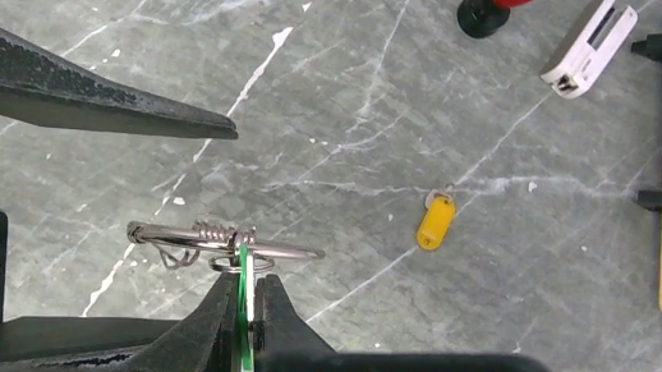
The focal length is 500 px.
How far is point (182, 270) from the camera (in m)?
0.397
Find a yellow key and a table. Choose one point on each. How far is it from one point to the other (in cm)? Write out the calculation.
Yellow key: at (436, 226), depth ≈ 43.1 cm
Table: at (366, 72), depth ≈ 43.6 cm
Offset in the image plane ≈ 14.7 cm
Depth offset = 43.6 - 43.1 = 0.5 cm
Distance = √(offset in the image plane² + depth offset²) = √(14.7² + 0.5²) = 14.7 cm
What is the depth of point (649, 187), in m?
0.477
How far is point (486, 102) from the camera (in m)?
0.454
